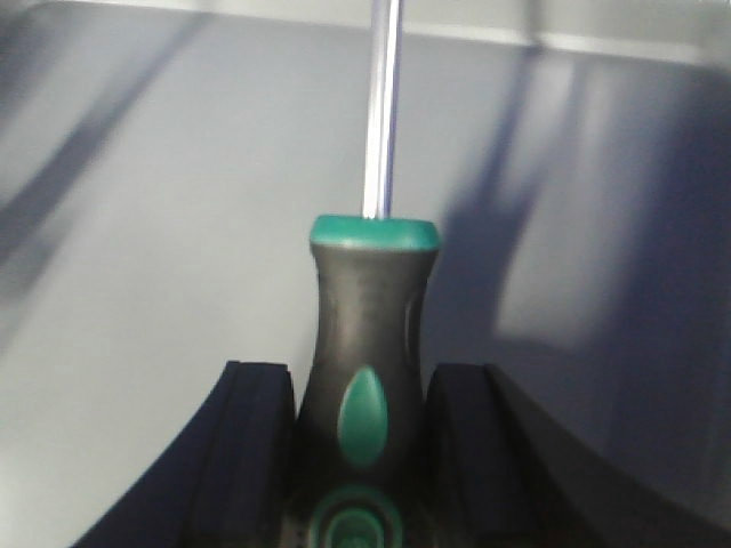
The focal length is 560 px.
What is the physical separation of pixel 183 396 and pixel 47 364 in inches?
2.07

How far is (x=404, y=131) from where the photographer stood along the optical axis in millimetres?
188

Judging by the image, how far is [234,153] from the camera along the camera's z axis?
7.96 inches

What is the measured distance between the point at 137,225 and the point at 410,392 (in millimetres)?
143

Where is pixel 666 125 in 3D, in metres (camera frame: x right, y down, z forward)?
(0.088, -0.039, 0.167)

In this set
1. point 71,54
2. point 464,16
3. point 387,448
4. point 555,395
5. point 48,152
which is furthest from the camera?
point 71,54

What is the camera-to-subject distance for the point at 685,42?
0.169 meters

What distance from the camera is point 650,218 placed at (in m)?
0.158

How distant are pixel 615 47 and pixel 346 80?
8.8 centimetres

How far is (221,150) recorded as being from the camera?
0.672 feet

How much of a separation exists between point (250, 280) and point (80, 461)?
0.072 meters

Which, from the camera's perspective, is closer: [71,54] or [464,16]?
[464,16]

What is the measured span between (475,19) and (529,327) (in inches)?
4.19

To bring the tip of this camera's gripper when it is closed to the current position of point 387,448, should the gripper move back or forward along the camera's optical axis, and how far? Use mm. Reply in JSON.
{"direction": "back", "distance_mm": 33}

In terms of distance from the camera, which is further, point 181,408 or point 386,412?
point 181,408

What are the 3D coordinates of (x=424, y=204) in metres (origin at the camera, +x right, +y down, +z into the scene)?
(0.018, -0.016, 0.176)

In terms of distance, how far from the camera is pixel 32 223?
214mm

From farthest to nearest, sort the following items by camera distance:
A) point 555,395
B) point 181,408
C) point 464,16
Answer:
point 464,16
point 181,408
point 555,395

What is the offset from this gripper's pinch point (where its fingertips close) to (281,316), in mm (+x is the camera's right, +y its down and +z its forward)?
(-25, -12, 51)

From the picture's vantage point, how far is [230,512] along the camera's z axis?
0.068 m

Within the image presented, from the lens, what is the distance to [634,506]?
65 millimetres

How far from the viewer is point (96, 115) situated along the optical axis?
0.754ft

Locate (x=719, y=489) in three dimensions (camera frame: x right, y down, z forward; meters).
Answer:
(0.080, 0.053, 0.128)

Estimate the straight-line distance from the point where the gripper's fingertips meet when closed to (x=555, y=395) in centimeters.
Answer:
5.5

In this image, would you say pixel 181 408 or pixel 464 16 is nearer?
pixel 181 408

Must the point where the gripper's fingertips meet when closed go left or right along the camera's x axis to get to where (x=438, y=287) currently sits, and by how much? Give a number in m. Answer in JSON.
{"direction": "right", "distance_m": 0.021}
